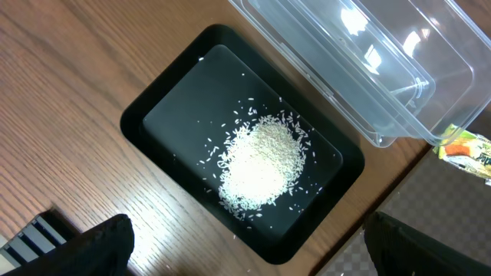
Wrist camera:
Query: What's the lateral misalignment of the black tray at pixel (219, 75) relative to the jaws? Use inches.
Result: 1.6 to the left
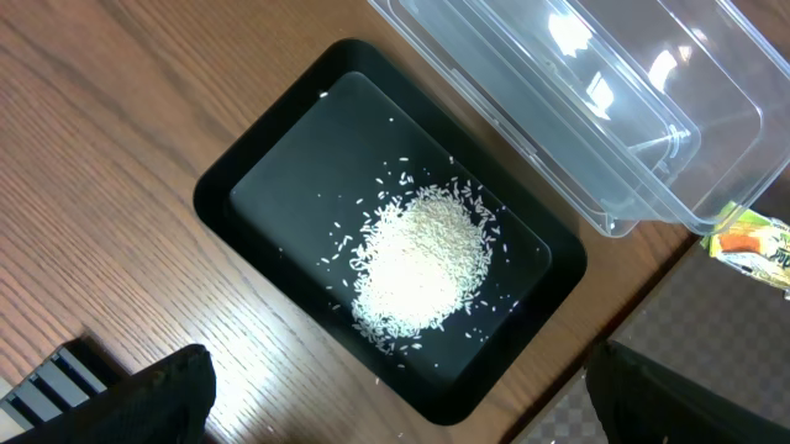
Query: What's the lateral misalignment of the black tray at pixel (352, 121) relative to the jaws? Use inches.
Result: 1.6 to the left
